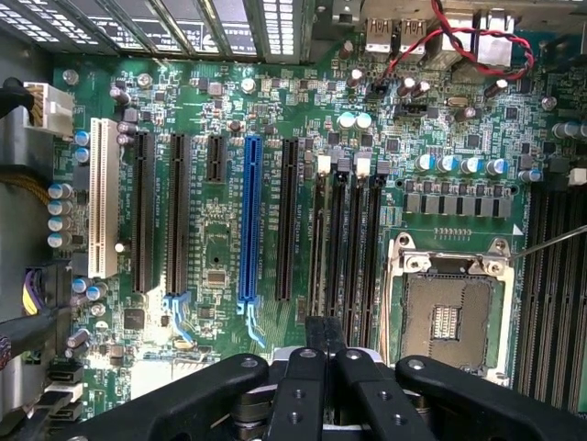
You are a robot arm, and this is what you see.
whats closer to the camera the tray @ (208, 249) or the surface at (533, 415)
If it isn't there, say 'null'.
null
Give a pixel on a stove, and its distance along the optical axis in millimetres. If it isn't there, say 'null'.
null
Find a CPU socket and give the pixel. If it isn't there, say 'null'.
(450, 318)
